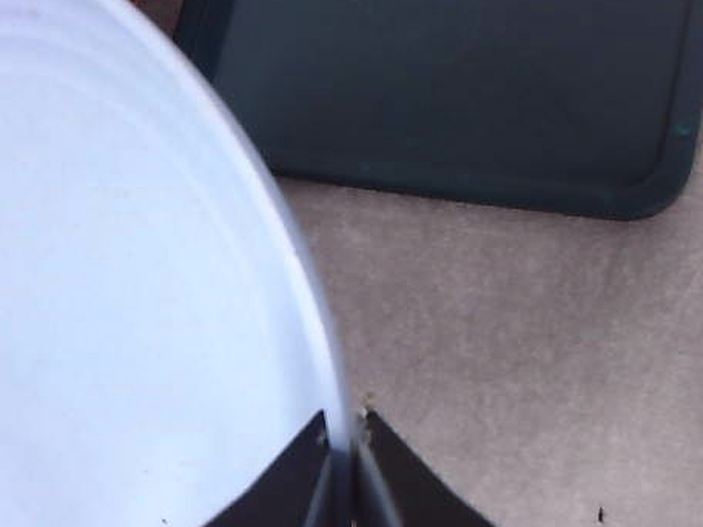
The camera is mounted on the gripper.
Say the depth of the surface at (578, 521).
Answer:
About 276 mm.
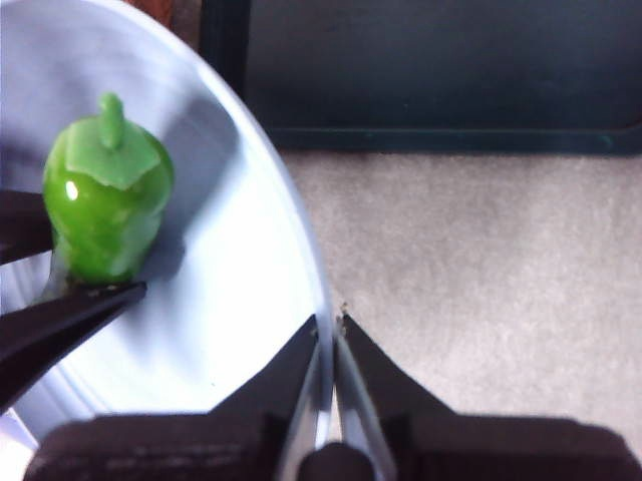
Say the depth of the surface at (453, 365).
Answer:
About 230 mm.
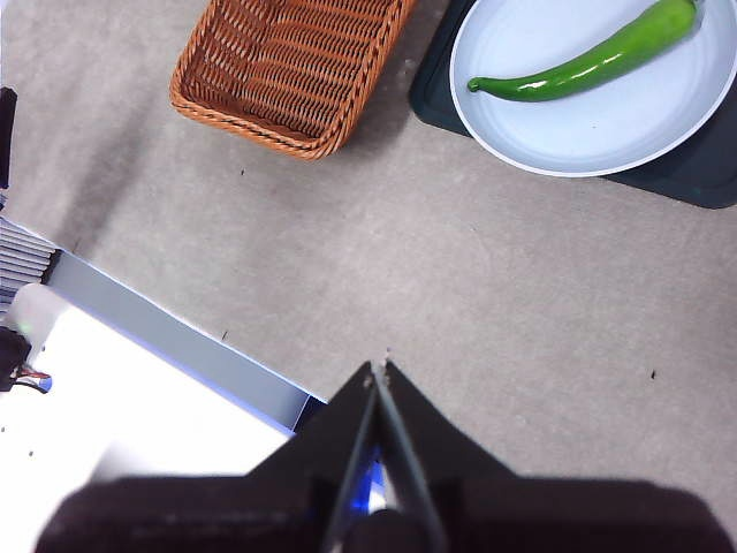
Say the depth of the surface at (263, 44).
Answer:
About 513 mm.
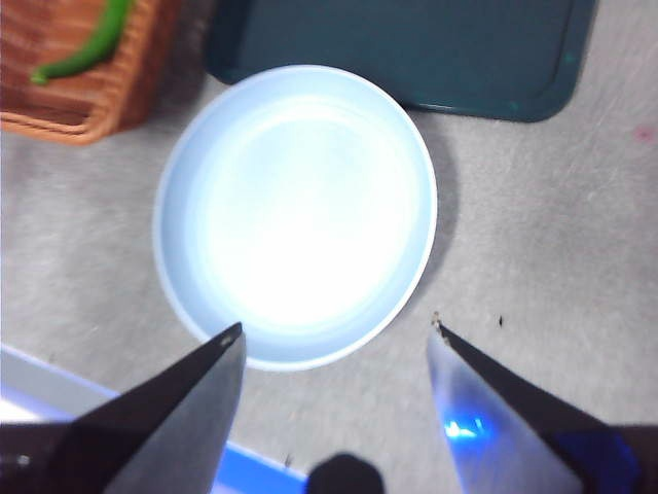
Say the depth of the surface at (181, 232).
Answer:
About 349 mm.
